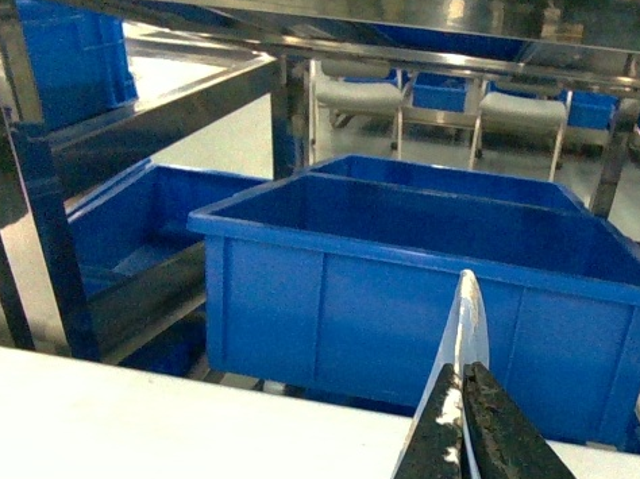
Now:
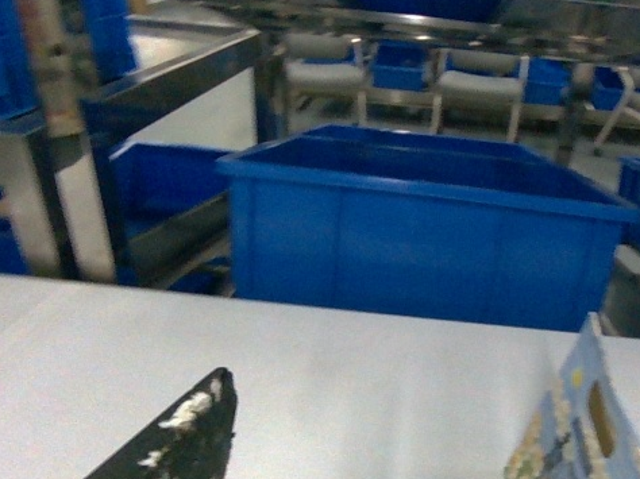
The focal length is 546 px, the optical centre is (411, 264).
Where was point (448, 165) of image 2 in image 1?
[470, 211]
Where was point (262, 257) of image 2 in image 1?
[238, 325]
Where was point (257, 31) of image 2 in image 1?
[274, 57]
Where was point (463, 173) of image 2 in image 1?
[486, 221]
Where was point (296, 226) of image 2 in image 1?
[276, 293]
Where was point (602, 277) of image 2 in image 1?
[639, 371]
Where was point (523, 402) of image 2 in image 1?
out of view
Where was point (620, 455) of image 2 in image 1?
out of view
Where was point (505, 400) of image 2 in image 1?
out of view
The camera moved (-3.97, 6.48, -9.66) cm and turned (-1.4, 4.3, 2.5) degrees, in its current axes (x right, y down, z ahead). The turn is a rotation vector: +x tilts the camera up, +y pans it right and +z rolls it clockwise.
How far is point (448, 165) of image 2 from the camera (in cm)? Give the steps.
Same point in image 1: (470, 211)
Lens distortion: small
Without the rotation = (470, 211) rotated by (1.4, -4.3, -2.5) degrees = (426, 196)
Disparity in y = 196 - 165 = 31 px
Pixels from centre = 196 - 264 = -68 px
Depth = (focal length * move down - pixels from centre * move ahead) / disparity = (546 * 6.48 - (-68) * (-9.66)) / 31 = (3538.08 - 656.88) / 31 = 2881.2 / 31 = 92.9 cm
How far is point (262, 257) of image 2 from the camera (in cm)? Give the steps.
Same point in image 1: (238, 325)
Lens distortion: small
Without the rotation = (238, 325) rotated by (1.4, -4.3, -2.5) degrees = (195, 322)
Disparity in x = 195 - 262 = -67 px
Pixels from centre = 195 - 411 = -216 px
Depth = (focal length * move right - pixels from centre * move ahead) / disparity = (546 * (-3.97) - (-216) * (-9.66)) / (-67) = (-2167.62 - 2086.56) / (-67) = -4254.18 / (-67) = 63.5 cm
